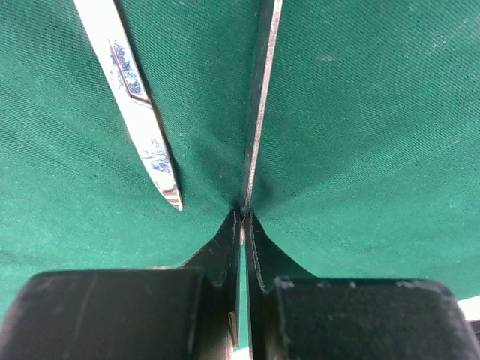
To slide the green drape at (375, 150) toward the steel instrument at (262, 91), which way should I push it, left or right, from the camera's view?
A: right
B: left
B
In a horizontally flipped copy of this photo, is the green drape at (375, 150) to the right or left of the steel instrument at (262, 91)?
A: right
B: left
B
